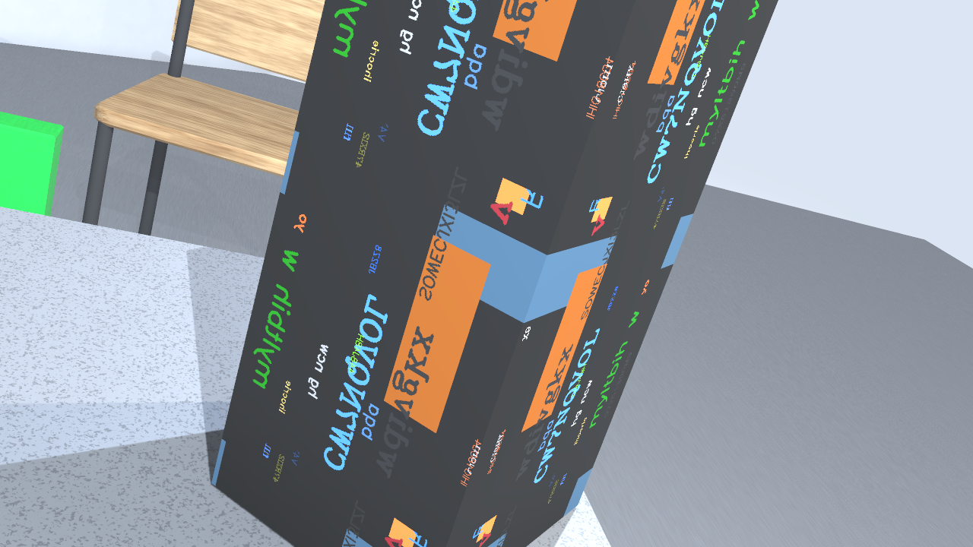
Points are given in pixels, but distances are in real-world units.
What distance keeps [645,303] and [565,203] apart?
0.293ft

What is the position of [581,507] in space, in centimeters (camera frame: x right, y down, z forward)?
(3.1, 7.7, 31.4)

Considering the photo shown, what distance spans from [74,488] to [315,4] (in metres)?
1.92

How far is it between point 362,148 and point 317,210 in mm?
21

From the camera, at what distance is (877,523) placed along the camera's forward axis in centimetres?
215.2

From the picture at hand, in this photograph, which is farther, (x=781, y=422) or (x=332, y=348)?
(x=781, y=422)

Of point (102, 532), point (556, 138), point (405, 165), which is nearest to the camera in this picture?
point (556, 138)

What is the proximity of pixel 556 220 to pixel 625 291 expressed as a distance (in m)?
0.07

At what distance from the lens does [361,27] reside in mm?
217

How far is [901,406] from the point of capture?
2907 mm

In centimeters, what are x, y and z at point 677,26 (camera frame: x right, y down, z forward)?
(4.1, -5.3, 20.6)

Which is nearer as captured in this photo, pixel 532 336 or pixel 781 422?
pixel 532 336

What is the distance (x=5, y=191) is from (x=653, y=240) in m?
1.61

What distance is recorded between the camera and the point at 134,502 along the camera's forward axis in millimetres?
252

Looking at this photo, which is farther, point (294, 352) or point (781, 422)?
point (781, 422)

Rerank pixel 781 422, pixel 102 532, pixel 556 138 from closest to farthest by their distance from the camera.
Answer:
1. pixel 556 138
2. pixel 102 532
3. pixel 781 422

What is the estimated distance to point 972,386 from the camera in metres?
3.31

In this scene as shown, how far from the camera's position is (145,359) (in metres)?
0.32

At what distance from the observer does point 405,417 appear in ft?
0.74

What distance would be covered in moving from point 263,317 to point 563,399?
0.08m

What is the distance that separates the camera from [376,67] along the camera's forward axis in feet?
0.71

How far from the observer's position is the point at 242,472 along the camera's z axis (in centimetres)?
26.0

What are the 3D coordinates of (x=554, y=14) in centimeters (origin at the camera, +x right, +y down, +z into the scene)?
(1.4, -5.2, 19.2)
